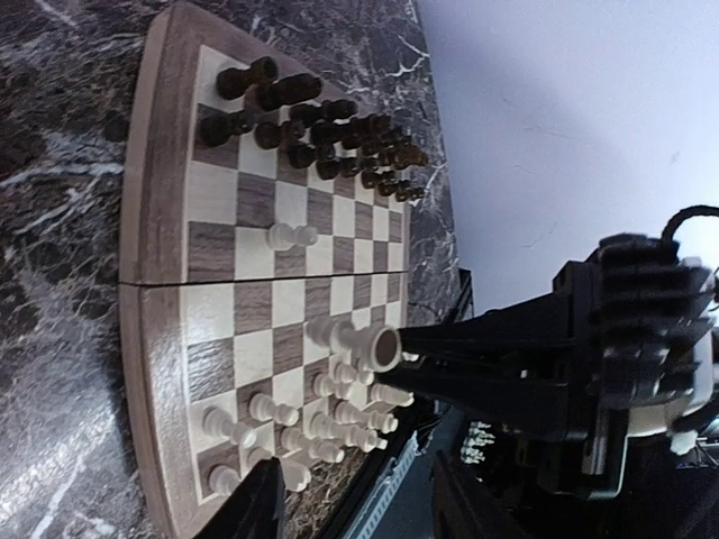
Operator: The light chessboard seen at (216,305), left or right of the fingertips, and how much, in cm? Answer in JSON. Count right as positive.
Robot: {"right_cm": -7.0}
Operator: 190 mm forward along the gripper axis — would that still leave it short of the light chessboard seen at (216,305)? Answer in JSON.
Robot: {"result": false}
